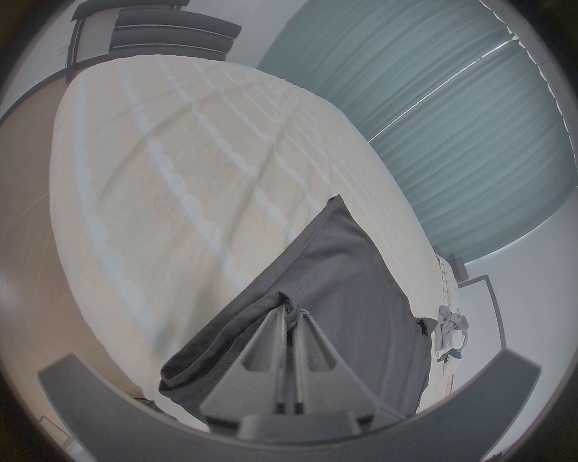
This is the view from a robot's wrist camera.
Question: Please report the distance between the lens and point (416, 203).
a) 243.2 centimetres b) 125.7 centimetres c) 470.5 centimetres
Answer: b) 125.7 centimetres

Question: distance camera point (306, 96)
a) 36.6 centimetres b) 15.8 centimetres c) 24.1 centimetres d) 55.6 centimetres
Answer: d) 55.6 centimetres

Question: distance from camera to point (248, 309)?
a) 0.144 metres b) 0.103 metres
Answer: b) 0.103 metres

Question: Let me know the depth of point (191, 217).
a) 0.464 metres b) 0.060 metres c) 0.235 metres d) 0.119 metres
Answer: d) 0.119 metres

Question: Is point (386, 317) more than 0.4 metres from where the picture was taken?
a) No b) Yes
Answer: a) No

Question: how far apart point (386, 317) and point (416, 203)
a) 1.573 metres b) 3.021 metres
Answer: a) 1.573 metres

